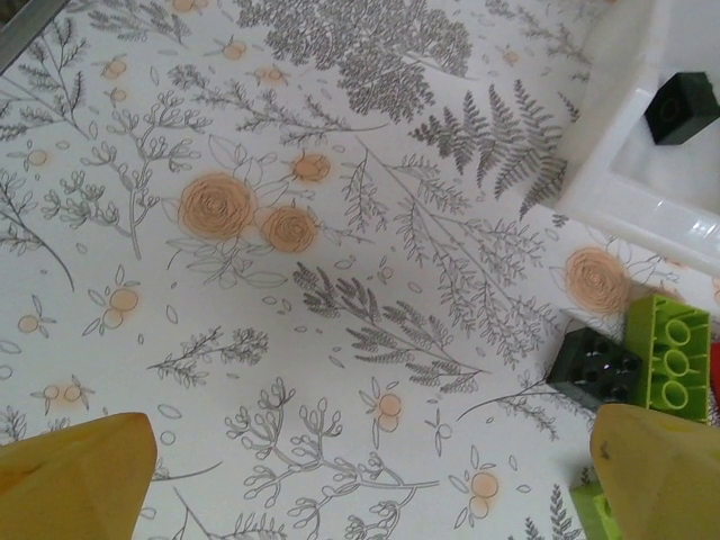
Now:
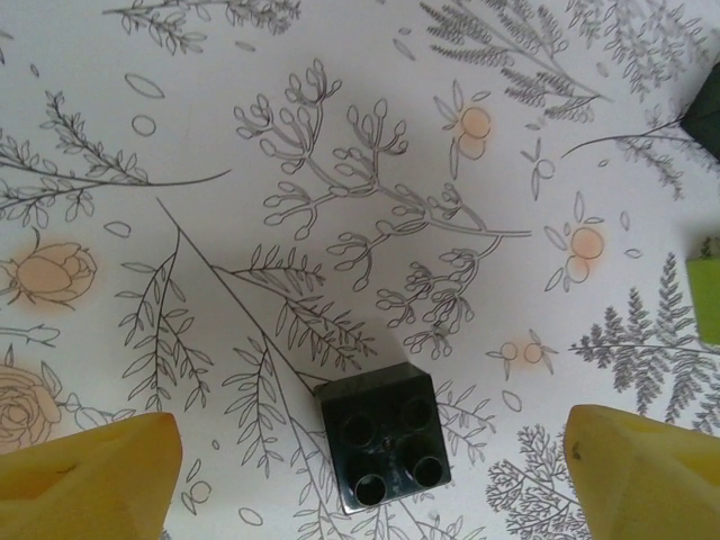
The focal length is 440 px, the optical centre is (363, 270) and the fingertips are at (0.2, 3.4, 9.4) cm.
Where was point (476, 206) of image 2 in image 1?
[394, 467]
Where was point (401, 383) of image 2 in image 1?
out of view
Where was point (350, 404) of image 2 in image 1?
out of view
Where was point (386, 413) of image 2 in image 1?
out of view
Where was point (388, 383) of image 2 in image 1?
out of view
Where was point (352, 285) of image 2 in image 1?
[307, 538]
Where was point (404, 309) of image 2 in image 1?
out of view
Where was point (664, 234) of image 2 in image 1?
[548, 470]
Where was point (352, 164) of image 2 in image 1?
[304, 447]
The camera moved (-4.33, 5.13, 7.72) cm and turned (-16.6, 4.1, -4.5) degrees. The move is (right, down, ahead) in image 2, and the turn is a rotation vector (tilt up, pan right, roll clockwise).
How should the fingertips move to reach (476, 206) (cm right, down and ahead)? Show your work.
In image 1: (394, 467)
Lens distortion: small
Corrected for the turn = (394, 467) rotated by (16.6, -4.1, 4.5) degrees = (352, 328)
Shift in x = 352 - 476 = -124 px
Pixels from centre = 352 - 363 = -11 px
Depth = (focal length * move right - pixels from centre * move ahead) / shift = (440 * (-4.33) - (-11) * 7.72) / (-124) = (-1905.2 - (-84.92)) / (-124) = -1820.28 / (-124) = 14.7 cm
Right of the camera = (x - centre x) * depth / focal length = (476 - 363) * 14.7 / 440 = 3.8 cm
Down from the camera = (y - centre y) * depth / focal length = (206 - 270) * 14.7 / 440 = -2.1 cm
Offset = (right, down, depth) - fingertips = (3.8, -2.1, 14.7) - (0.2, 3.4, 9.4) = (3.6, -5.5, 5.3) cm
Between the fingers? no
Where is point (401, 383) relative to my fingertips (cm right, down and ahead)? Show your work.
In image 1: out of view, so can't triangulate
Depth by eye ~ 11.9 cm
Right of the camera = (x - centre x) * depth / focal length = (401 - 363) * 11.9 / 440 = 1.0 cm
Down from the camera = (y - centre y) * depth / focal length = (383 - 270) * 11.9 / 440 = 3.1 cm
Offset = (right, down, depth) - fingertips = (1.0, 3.1, 11.9) - (0.2, 3.4, 9.4) = (0.8, -0.3, 2.5) cm
Between the fingers? no
